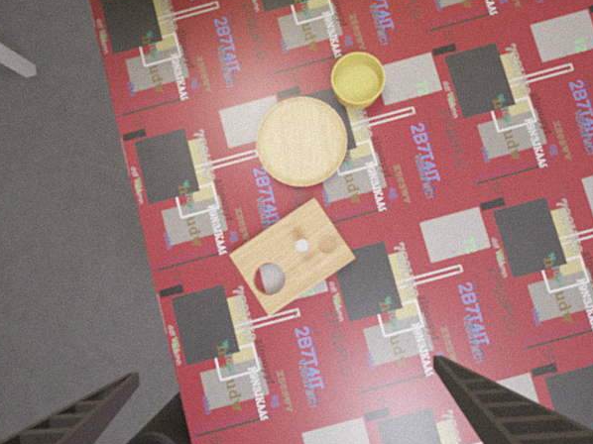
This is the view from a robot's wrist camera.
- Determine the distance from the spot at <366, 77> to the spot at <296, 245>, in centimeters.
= 27.2
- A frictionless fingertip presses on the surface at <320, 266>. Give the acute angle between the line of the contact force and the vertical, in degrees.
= 0
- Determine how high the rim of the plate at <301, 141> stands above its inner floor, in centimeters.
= 0.9
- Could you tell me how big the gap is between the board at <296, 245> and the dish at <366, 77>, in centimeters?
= 14.4
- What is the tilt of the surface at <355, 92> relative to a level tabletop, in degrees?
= 0
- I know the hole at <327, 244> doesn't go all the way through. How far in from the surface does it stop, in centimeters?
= 0.7
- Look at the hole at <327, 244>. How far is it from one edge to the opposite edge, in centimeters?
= 2.7
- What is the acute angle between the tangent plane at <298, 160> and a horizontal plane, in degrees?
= 0
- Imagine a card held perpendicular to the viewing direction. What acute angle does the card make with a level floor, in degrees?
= 6
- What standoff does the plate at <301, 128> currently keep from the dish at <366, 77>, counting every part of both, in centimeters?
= 1.7
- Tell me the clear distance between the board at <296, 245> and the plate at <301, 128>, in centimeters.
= 2.0
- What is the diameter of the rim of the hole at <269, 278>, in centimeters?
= 4.7
